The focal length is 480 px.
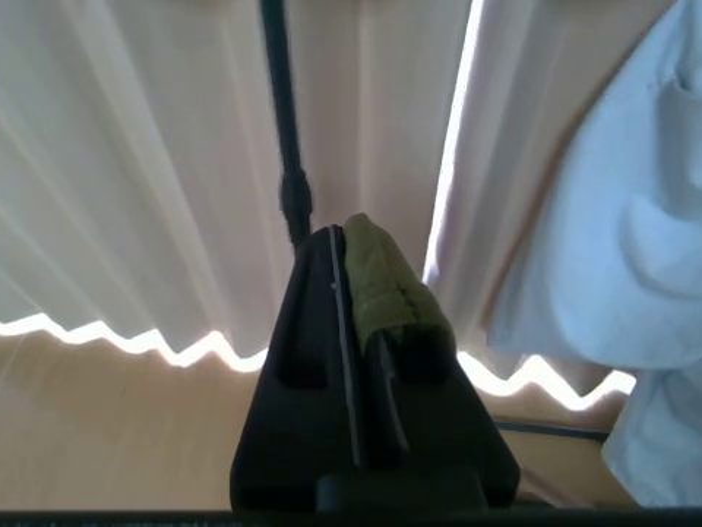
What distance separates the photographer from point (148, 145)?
0.689 meters

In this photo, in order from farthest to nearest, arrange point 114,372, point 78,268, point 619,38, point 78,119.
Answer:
point 114,372, point 78,268, point 78,119, point 619,38

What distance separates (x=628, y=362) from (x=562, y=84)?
362mm

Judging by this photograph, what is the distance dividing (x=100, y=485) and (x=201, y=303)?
0.516 m

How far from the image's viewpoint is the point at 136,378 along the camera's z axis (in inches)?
50.30

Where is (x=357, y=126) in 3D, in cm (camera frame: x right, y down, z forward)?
(0.6, -19.6, 68.7)

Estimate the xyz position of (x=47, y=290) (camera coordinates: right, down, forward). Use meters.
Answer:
(-0.754, 0.067, 1.110)

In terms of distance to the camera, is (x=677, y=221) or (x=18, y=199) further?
(x=18, y=199)

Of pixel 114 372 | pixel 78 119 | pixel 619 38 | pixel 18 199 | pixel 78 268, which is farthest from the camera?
pixel 114 372

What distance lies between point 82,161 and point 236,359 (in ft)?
2.344

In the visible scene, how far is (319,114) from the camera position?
0.641 meters

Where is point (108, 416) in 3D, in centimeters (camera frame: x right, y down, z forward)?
(-65.3, 41.2, 121.8)

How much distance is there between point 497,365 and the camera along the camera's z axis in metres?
1.182

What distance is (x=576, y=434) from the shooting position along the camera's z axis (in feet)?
3.783

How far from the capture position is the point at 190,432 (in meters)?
1.188

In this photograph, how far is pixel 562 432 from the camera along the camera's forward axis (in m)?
1.154

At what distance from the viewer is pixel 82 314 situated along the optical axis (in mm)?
1196

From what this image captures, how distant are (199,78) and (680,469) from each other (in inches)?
35.65

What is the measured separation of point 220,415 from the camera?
3.975ft

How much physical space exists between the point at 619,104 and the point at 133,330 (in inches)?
47.27

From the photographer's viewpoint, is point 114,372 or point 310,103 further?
point 114,372

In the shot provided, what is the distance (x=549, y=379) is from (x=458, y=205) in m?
0.700

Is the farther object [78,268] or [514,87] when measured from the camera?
[78,268]
